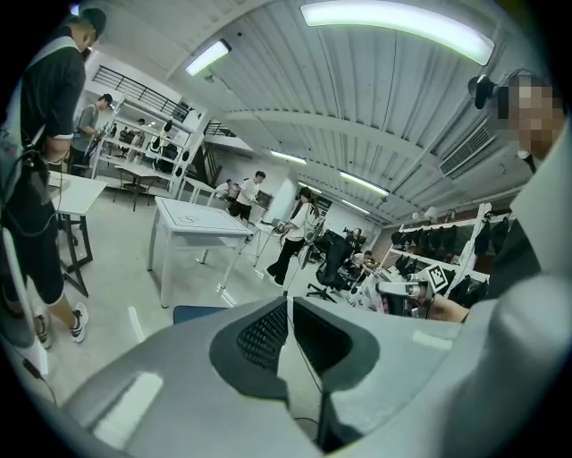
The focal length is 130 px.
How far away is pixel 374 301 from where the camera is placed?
5.341 ft

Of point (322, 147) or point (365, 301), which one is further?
point (322, 147)

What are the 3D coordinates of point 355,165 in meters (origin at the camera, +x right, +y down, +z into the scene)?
(1.639, -1.611, 2.859)

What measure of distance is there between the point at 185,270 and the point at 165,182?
10.884 feet

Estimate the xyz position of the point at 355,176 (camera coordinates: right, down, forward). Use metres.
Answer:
(1.493, -1.212, 2.661)

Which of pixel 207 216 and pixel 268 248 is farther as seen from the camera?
pixel 268 248

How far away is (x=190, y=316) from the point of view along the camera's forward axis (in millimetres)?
595

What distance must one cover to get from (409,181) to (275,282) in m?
3.255

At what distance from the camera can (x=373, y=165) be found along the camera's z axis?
2.458 metres

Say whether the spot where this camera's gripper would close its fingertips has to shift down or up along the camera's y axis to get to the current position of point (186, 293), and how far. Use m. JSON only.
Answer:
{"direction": "down", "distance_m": 0.566}

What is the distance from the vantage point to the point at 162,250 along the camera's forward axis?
4.441 feet

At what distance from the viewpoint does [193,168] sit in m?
4.370

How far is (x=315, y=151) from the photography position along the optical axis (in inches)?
127.03

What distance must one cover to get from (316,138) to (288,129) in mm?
743

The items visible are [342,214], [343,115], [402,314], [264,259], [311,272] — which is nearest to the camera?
[402,314]

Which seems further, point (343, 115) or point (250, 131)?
point (250, 131)

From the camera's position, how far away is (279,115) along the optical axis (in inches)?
86.65

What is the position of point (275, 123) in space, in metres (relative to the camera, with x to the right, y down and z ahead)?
(-0.273, -2.587, 2.724)

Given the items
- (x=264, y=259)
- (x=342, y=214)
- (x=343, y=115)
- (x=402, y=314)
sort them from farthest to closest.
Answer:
(x=342, y=214) → (x=264, y=259) → (x=343, y=115) → (x=402, y=314)

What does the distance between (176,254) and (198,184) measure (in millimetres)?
2052

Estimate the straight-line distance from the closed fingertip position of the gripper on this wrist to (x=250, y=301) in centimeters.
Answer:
165.4

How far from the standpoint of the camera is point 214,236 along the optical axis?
39.50 inches

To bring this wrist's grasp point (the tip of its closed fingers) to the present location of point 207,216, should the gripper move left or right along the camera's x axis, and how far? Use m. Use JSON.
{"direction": "left", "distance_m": 0.745}

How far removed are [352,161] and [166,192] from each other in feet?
15.522

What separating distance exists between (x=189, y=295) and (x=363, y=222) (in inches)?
208.07

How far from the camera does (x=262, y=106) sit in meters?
2.230

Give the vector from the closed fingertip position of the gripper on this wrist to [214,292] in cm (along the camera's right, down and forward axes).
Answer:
(-80.9, 62.6, 121.3)
